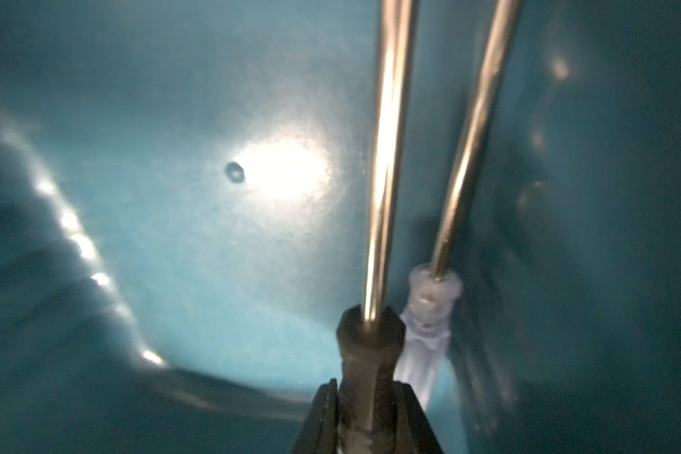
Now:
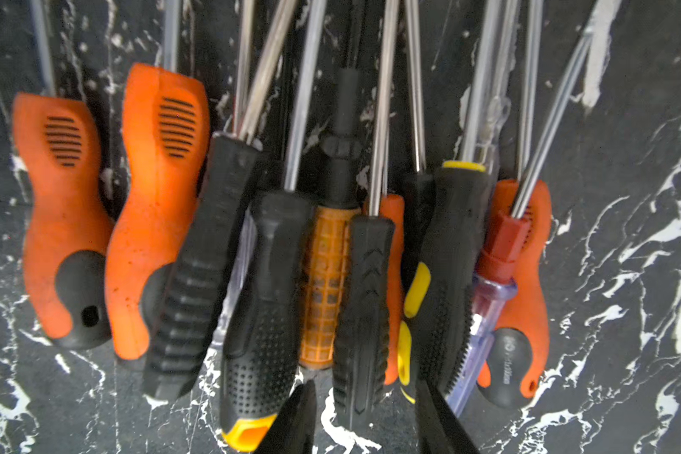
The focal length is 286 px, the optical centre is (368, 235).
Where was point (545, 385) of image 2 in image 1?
out of view
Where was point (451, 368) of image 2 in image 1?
moved
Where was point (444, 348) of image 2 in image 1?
moved
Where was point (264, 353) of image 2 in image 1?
moved
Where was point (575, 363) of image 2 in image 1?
out of view
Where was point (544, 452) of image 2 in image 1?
out of view
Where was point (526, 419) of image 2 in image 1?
out of view
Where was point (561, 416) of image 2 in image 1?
out of view
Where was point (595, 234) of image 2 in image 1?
out of view
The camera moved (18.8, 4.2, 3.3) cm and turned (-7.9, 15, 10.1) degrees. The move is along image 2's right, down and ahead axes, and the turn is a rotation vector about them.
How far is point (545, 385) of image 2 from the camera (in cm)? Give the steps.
Same point in image 1: out of view, so can't triangulate
Depth ≈ 17.5 cm
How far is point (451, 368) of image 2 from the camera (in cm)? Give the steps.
Same point in image 1: it moved, so can't triangulate
Depth ≈ 10.0 cm
